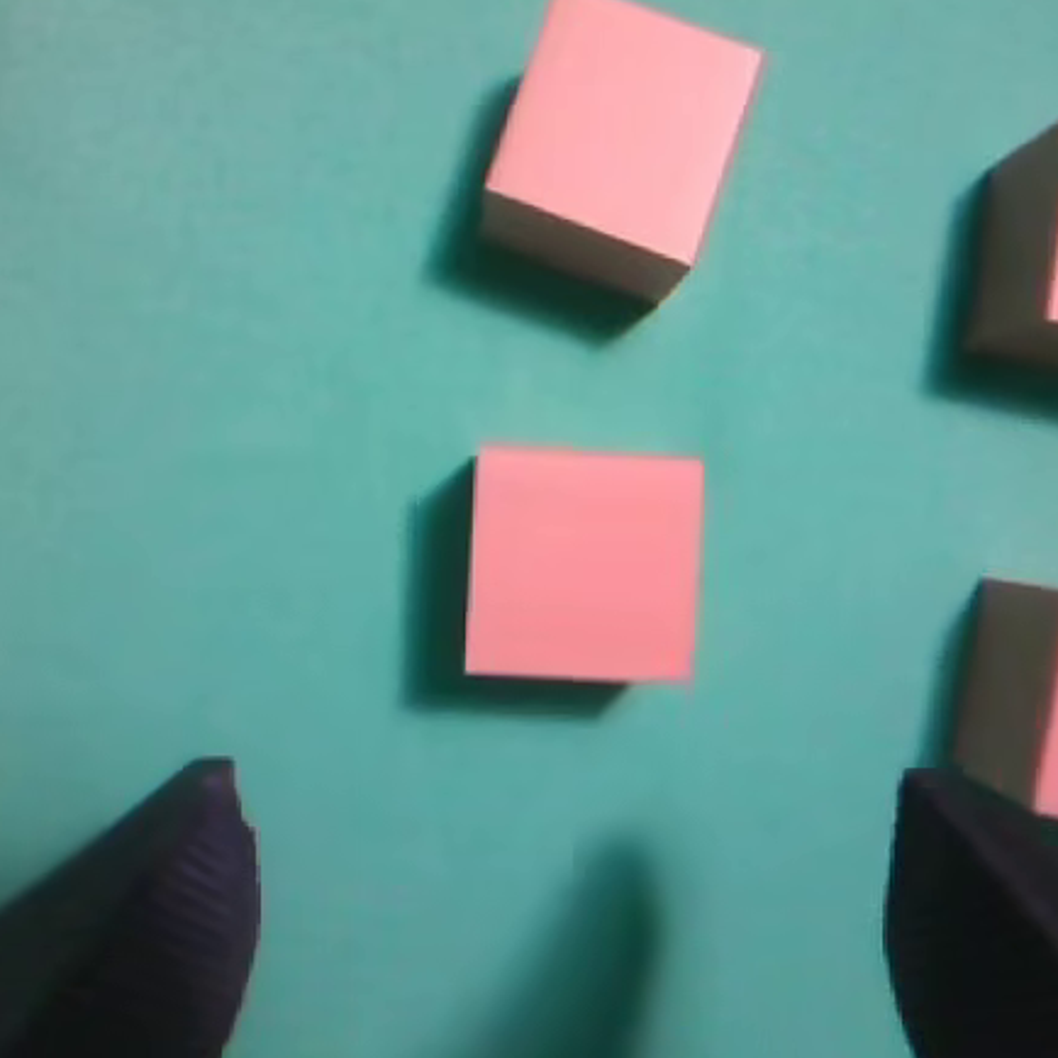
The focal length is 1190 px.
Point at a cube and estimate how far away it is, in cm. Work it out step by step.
Pixel: (630, 106)
Edge pixels: (570, 272), (666, 14)
Size in pixels = sqrt((666 - 570)^2 + (272 - 14)^2) = 275 px
True size ≈ 4.0 cm
Distance from the camera = focal length * true size / size in pixels = 1190 * 4.0 / 275 = 17.3 cm
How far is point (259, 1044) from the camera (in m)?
0.184
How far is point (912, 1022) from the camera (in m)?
0.112
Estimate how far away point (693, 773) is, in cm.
18.9
